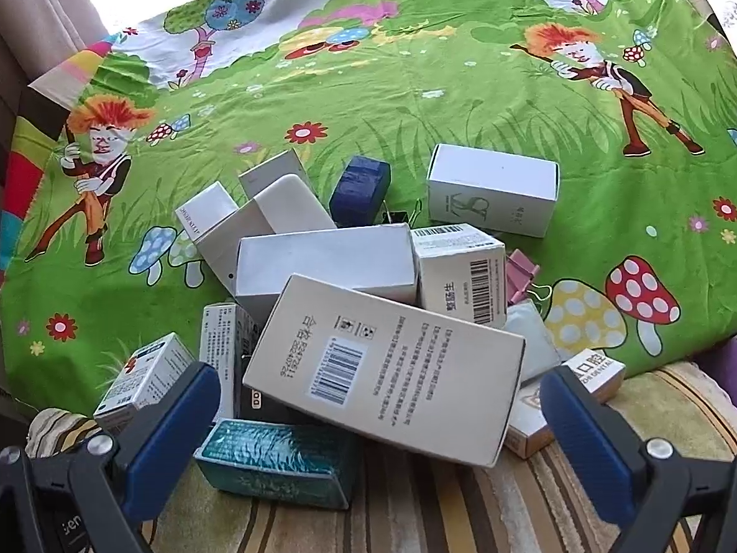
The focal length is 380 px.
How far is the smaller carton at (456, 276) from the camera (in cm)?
17.5
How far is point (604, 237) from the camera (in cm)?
24.2
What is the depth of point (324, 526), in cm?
13.2
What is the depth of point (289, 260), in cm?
18.2
